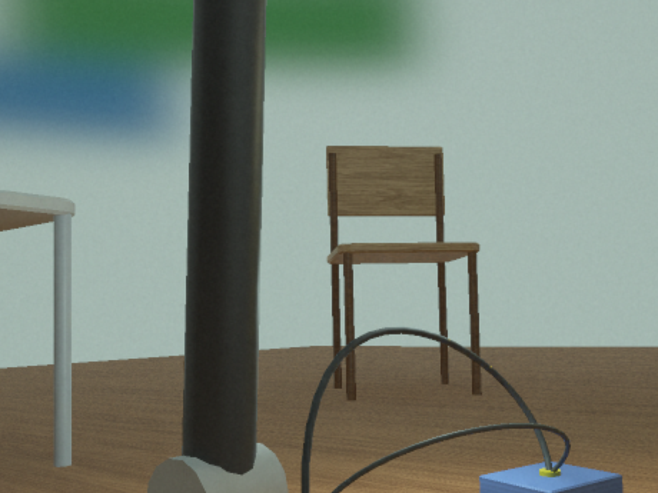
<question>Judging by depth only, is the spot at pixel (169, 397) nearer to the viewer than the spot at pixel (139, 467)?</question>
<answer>no</answer>
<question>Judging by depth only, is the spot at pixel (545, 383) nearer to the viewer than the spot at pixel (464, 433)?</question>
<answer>no</answer>
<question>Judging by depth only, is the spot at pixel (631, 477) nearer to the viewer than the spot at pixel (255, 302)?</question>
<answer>no</answer>
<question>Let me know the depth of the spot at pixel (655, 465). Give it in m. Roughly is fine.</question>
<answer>That's 1.06m.</answer>
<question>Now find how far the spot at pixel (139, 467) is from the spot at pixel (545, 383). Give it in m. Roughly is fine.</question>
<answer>Looks like 1.59m.</answer>
